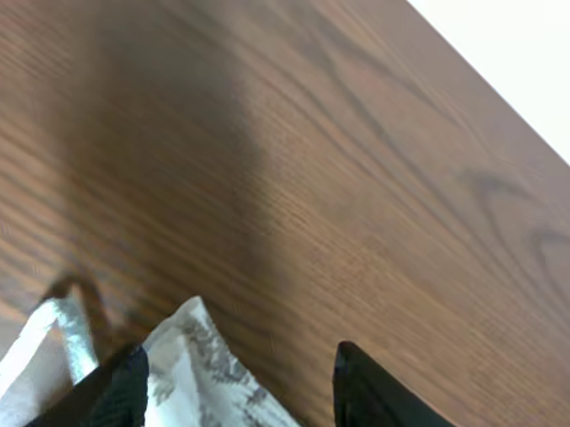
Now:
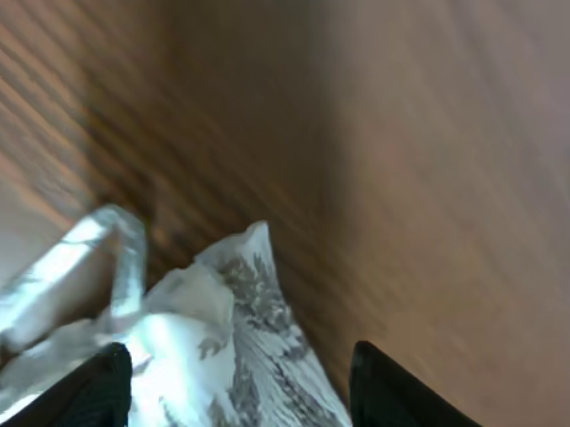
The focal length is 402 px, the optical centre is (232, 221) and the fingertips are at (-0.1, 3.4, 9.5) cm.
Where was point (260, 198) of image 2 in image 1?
[188, 284]
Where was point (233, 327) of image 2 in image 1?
[195, 382]
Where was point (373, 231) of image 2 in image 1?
[303, 279]
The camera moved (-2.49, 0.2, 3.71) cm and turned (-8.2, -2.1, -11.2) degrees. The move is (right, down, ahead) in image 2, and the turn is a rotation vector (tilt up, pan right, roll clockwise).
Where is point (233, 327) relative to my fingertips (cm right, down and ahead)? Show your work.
Same point in image 1: (195, 382)
Lens distortion: small
Without the rotation = (195, 382) rotated by (8.2, 2.1, 11.2) degrees = (187, 310)
Shift in x = 187 − 233 = -46 px
Pixels from centre = 187 − 232 = -45 px
Depth = (focal length × move right − pixels from centre × move ahead) ÷ shift = (402 × (-2.49) − (-45) × 3.71) ÷ (-46) = (-1000.98 − (-166.95)) ÷ (-46) = -834.03 ÷ (-46) = 18.1 cm
Right of the camera = (x − centre x) × depth ÷ focal length = (233 − 232) × 18.1 ÷ 402 = 0.0 cm
Down from the camera = (y − centre y) × depth ÷ focal length = (327 − 221) × 18.1 ÷ 402 = 4.8 cm
From the fingertips = (right, down, depth) − fingertips = (0.0, 4.8, 18.1) − (-0.1, 3.4, 9.5) = (0.1, 1.4, 8.6) cm
Between the fingers? no
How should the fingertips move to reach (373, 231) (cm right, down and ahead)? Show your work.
Same point in image 1: (303, 279)
Lens distortion: small
Without the rotation = (303, 279) rotated by (8.2, 2.1, 11.2) degrees = (310, 236)
Shift in x = 310 − 373 = -63 px
Pixels from centre = 310 − 232 = 78 px
Depth = (focal length × move right − pixels from centre × move ahead) ÷ shift = (402 × (-2.49) − 78 × 3.71) ÷ (-63) = (-1000.98 − 289.38) ÷ (-63) = -1290.36 ÷ (-63) = 20.5 cm
Right of the camera = (x − centre x) × depth ÷ focal length = (373 − 232) × 20.5 ÷ 402 = 7.2 cm
Down from the camera = (y − centre y) × depth ÷ focal length = (231 − 221) × 20.5 ÷ 402 = 0.5 cm
From the fingertips = (right, down, depth) − fingertips = (7.2, 0.5, 20.5) − (-0.1, 3.4, 9.5) = (7.3, -2.9, 11.0) cm
Between the fingers? no
